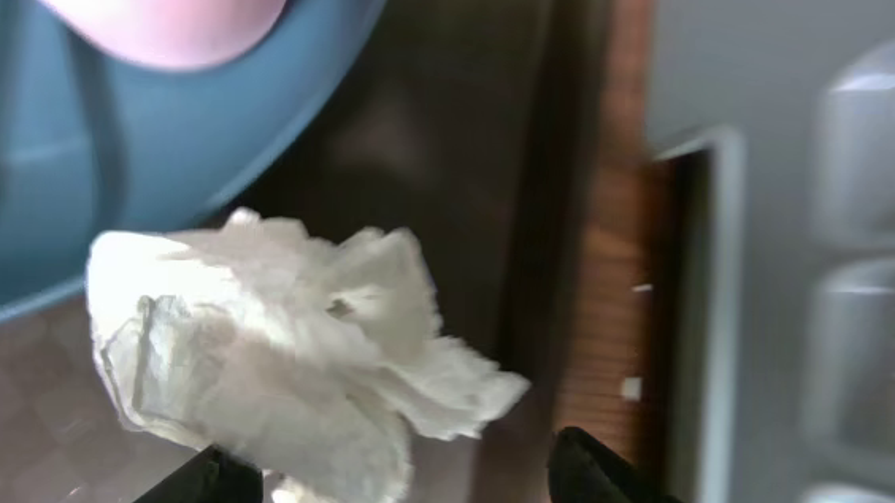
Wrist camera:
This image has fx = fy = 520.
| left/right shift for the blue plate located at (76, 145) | 7.8 cm left. |
